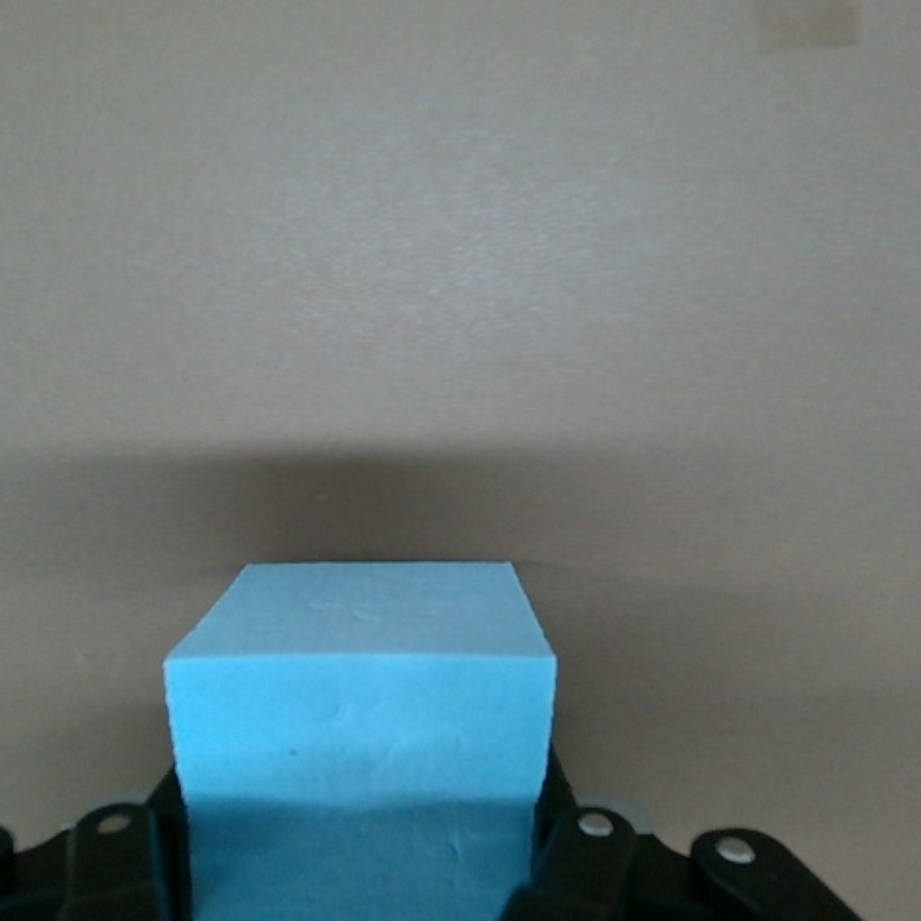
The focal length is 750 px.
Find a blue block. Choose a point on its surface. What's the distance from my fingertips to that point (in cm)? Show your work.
Where the fingertips would meet: pixel (374, 751), depth: about 16.4 cm
Blue block: pixel (362, 706), depth: about 11.8 cm
Forward = object depth - fingertip depth = 11.8 - 16.4 = -4.6 cm
Right of the fingertips: about 0.1 cm
Down from the fingertips: about -2.5 cm
Distance = sqrt(forward^2 + right^2 + down^2) = sqrt((-4.6)^2 + 0.1^2 + (-2.5)^2) = 5.2 cm
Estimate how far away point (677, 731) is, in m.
0.17
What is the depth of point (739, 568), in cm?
16.8
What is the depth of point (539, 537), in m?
0.17
